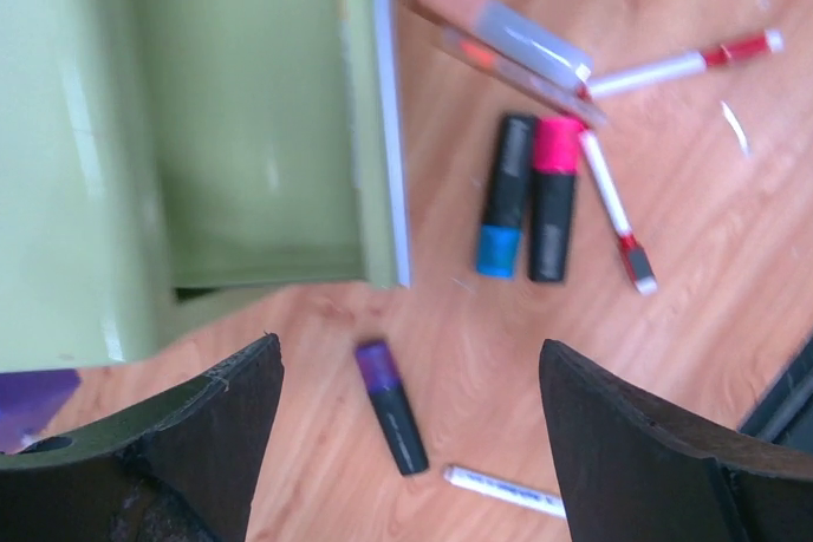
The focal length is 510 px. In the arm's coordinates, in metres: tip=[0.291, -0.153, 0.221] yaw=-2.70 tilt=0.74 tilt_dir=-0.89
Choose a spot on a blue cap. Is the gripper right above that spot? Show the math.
Blue cap: pixel (500, 237)
Where the gripper would land: (473, 261)
Error right in the image ≈ 0.017 m
Error up in the image ≈ 0.016 m
Image right, in the arm's axes = (cos(yaw), sin(yaw)) = (cos(-2.70), sin(-2.70)) = (-0.904, -0.427)
Image up, in the arm's axes = (-sin(yaw), cos(yaw)) = (0.427, -0.904)
Move = error right × image right + error up × image up = 0.017 × (-0.904, -0.427) + 0.016 × (0.427, -0.904) = (-0.009, -0.022) m
New position = tip + move = (0.291, -0.153) + (-0.009, -0.022) = (0.282, -0.175) m
Length of the move = √((-0.009)² + (-0.022)²) = 0.024 m
Lined up (within 0.02 m)? 0.024 ≥ 0.02, so no
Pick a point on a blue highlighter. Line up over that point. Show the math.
Blue highlighter: pixel (514, 149)
Where the gripper would land: (473, 261)
Error right in the image ≈ 0.023 m
Error up in the image ≈ 0.073 m
Image right, in the arm's axes = (cos(yaw), sin(yaw)) = (cos(-2.70), sin(-2.70)) = (-0.904, -0.427)
Image up, in the arm's axes = (-sin(yaw), cos(yaw)) = (0.427, -0.904)
Move = error right × image right + error up × image up = 0.023 × (-0.904, -0.427) + 0.073 × (0.427, -0.904) = (0.010, -0.076) m
New position = tip + move = (0.291, -0.153) + (0.010, -0.076) = (0.301, -0.229) m
Length of the move = √(0.010² + (-0.076)²) = 0.077 m
Lined up to begin with (within 0.02 m)? 0.077 ≥ 0.02, so no
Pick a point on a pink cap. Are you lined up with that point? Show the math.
Pink cap: pixel (557, 139)
Where the gripper would land: (473, 261)
Error right in the image ≈ 0.049 m
Error up in the image ≈ 0.078 m
Image right, in the arm's axes = (cos(yaw), sin(yaw)) = (cos(-2.70), sin(-2.70)) = (-0.904, -0.427)
Image up, in the arm's axes = (-sin(yaw), cos(yaw)) = (0.427, -0.904)
Move = error right × image right + error up × image up = 0.049 × (-0.904, -0.427) + 0.078 × (0.427, -0.904) = (-0.011, -0.091) m
New position = tip + move = (0.291, -0.153) + (-0.011, -0.091) = (0.280, -0.244) m
Length of the move = √((-0.011)² + (-0.091)²) = 0.092 m
Lined up (within 0.02 m)? 0.092 ≥ 0.02, so no
